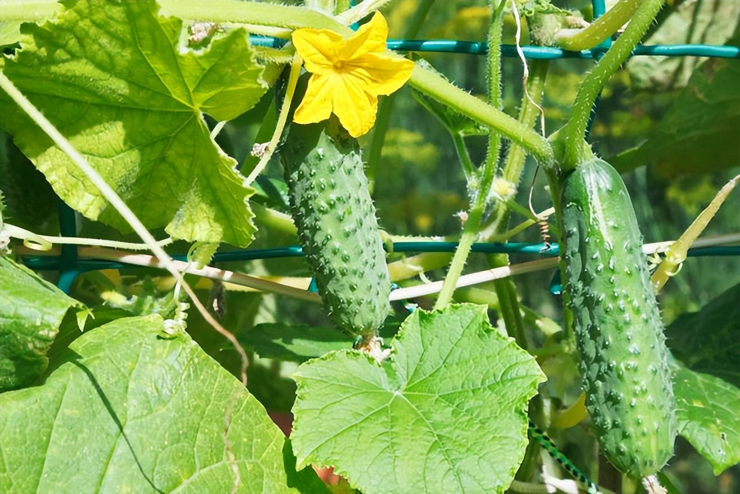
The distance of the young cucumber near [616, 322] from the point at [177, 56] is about 6 inches.
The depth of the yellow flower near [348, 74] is 15 inches.
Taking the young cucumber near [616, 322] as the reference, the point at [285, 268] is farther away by 6 inches.
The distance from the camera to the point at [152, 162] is 16 inches.
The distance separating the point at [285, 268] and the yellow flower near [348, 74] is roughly 7 inches.
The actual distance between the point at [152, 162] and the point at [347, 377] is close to 4 inches.
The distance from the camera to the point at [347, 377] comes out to 16 inches.
